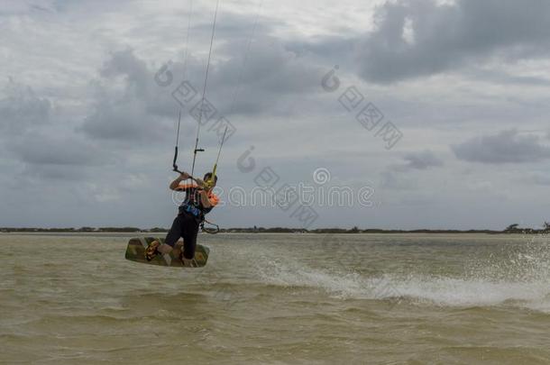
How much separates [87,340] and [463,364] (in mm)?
5169

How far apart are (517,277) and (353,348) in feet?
43.1

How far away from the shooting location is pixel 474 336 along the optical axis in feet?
28.8

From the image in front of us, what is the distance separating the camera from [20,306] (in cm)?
1073

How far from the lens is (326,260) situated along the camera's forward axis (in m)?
27.0

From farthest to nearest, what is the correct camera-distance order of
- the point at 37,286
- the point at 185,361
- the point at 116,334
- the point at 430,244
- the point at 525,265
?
the point at 430,244 > the point at 525,265 > the point at 37,286 > the point at 116,334 > the point at 185,361

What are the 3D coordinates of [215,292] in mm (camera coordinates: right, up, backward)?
(-1446, -2693, -13914)

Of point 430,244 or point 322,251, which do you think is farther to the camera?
point 430,244

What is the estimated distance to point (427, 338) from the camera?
855 cm

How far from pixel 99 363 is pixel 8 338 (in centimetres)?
210

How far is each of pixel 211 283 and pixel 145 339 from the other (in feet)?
25.3

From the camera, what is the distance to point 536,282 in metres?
14.8

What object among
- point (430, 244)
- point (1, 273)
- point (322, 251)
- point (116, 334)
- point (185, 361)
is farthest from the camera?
point (430, 244)

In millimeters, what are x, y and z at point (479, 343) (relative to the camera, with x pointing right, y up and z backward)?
(2964, -2343, -8250)

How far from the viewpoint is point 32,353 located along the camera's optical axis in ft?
24.2

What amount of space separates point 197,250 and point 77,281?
3.26 meters

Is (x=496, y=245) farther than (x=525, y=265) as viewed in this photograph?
Yes

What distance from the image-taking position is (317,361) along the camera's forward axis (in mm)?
7152

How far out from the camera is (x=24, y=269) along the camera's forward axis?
706 inches

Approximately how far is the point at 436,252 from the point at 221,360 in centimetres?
3458

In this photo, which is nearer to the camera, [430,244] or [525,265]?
[525,265]

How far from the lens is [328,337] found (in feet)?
28.1

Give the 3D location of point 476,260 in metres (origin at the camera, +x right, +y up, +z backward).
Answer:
(11.03, -4.24, -31.11)
